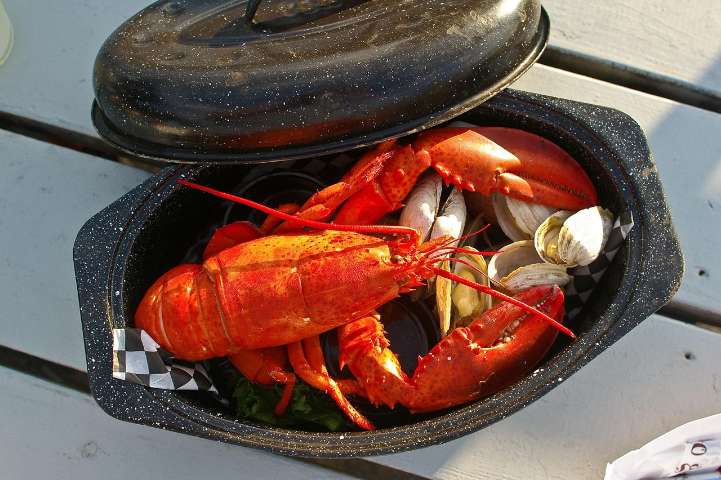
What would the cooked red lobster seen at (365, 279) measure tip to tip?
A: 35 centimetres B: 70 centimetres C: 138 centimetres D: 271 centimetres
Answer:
A: 35 centimetres
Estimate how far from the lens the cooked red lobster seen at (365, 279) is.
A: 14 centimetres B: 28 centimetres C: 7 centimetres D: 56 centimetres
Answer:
D: 56 centimetres
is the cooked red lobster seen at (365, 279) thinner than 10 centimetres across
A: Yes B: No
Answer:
B: No
